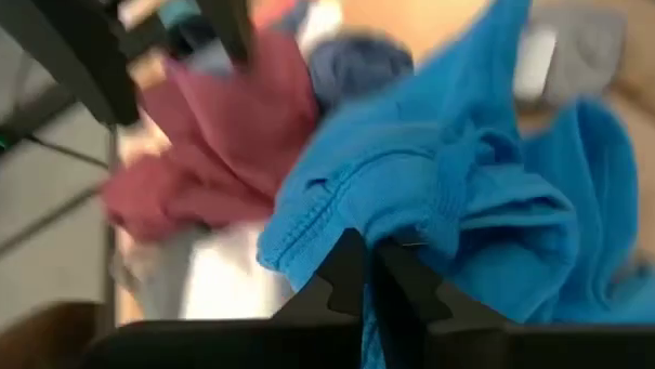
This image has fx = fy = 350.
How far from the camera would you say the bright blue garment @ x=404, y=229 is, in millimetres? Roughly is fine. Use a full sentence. The bright blue garment @ x=404, y=229 lies at roughly 98 millimeters from the camera.
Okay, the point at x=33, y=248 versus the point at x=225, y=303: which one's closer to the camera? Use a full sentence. Of the point at x=225, y=303 and the point at x=33, y=248, the one nearer the lens is the point at x=225, y=303.
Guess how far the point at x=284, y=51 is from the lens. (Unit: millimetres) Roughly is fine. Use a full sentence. Measured from the camera, the point at x=284, y=51 is 269 millimeters away.
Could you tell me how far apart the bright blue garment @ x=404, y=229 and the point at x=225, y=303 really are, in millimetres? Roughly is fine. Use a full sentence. Measured point to point, the bright blue garment @ x=404, y=229 and the point at x=225, y=303 are 136 millimeters apart.
